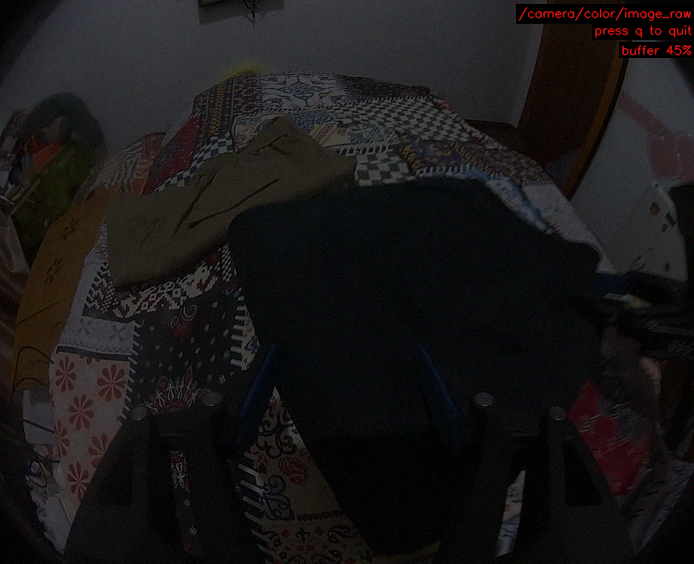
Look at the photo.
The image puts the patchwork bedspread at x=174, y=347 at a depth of 19.8 centimetres.
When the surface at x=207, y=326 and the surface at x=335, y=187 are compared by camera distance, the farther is the surface at x=335, y=187.
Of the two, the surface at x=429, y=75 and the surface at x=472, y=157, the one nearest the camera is the surface at x=472, y=157.
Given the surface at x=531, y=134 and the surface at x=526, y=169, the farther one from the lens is the surface at x=531, y=134.
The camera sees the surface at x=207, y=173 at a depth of 31.6 centimetres.
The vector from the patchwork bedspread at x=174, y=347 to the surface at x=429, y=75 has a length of 191.2 centimetres.
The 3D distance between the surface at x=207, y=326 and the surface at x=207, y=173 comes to 23.7 centimetres.
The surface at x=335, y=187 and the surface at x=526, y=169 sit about 34.5 centimetres from each other.
